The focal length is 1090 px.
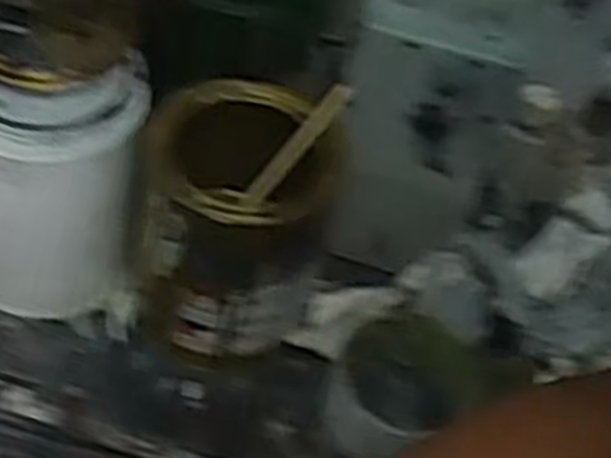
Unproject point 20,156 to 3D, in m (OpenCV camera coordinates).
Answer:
(-0.151, -0.038, 0.562)

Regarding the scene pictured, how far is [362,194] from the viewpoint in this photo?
677 mm

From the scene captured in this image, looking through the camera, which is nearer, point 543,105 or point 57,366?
point 57,366

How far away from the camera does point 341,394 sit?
618 mm

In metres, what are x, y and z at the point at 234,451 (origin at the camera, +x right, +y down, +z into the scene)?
(-0.041, 0.127, 0.626)

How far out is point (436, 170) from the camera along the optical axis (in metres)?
0.663

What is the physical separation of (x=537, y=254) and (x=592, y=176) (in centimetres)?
9.1

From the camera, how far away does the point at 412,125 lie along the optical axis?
64.1 cm

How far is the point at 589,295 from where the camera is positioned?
2.363ft

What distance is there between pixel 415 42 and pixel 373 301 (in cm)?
16.4

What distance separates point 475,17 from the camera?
616 millimetres

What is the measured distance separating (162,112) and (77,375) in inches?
6.53

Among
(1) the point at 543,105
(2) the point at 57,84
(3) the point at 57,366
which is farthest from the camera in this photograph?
(1) the point at 543,105

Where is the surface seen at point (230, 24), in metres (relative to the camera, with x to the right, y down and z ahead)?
(-0.049, -0.133, 0.705)

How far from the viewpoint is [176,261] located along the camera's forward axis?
596 mm

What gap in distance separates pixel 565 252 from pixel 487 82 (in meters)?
0.159

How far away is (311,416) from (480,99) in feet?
0.677

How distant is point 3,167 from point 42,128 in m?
0.030

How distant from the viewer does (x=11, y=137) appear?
1.840 feet

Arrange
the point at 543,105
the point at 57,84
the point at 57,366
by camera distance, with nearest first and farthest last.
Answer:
the point at 57,84, the point at 57,366, the point at 543,105

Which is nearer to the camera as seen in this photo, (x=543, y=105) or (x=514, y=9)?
(x=514, y=9)

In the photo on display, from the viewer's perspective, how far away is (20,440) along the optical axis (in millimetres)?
533

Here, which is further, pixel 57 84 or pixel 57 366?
pixel 57 366
